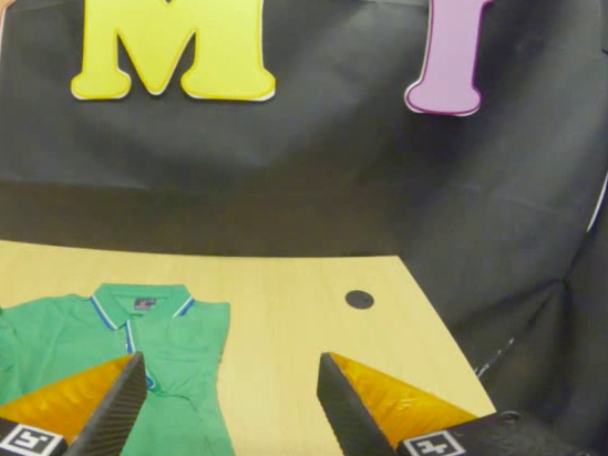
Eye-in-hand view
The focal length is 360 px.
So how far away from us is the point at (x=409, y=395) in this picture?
110mm
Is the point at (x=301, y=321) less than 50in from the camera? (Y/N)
Y
